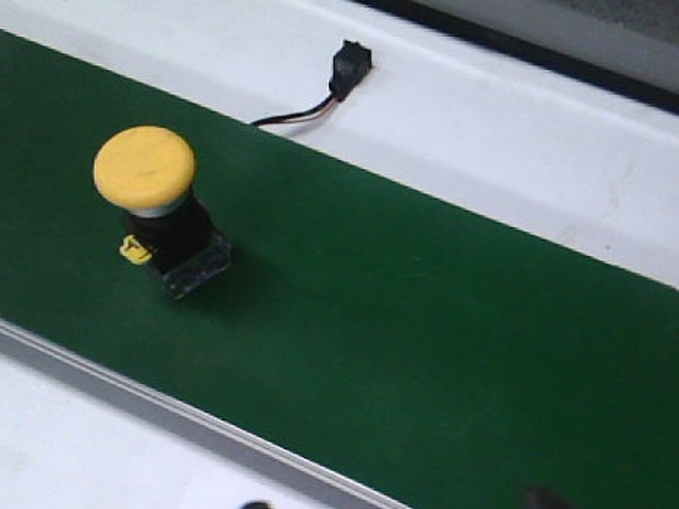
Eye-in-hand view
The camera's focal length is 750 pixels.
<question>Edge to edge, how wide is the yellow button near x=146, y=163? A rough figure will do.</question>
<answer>approximately 4 cm</answer>
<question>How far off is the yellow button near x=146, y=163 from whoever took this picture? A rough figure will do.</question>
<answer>approximately 29 cm</answer>
